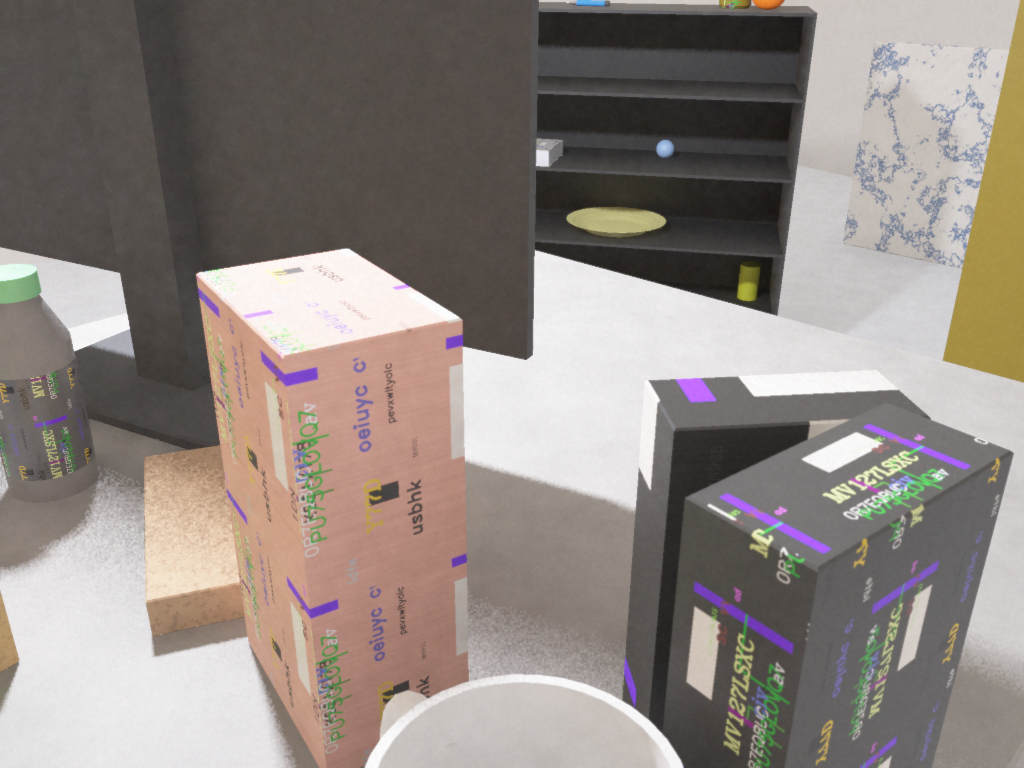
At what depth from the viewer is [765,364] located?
2.447 ft

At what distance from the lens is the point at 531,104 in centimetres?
49.7

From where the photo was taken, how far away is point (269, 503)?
0.350 m

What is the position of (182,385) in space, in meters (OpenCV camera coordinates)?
(-0.237, 0.001, 0.676)

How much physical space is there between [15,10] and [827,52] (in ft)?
13.330

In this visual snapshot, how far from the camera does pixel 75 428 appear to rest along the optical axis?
55.3 centimetres

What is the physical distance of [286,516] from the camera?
0.333 meters

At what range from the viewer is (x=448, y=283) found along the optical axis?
564mm

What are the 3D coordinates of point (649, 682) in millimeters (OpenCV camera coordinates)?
(51, 111, 349)

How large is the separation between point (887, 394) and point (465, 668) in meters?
0.198

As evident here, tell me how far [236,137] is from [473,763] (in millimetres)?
452

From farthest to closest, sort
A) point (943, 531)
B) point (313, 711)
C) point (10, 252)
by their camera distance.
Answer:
point (10, 252), point (313, 711), point (943, 531)

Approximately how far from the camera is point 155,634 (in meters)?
0.448

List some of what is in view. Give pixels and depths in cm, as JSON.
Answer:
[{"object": "bottle", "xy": [40, 397], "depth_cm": 53.1}, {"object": "box", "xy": [342, 486], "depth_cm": 32.3}]

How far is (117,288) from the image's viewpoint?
2766 millimetres

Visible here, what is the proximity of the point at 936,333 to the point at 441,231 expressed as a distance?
2245 millimetres

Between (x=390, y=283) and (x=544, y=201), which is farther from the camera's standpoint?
(x=544, y=201)

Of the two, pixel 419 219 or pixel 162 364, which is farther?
pixel 162 364
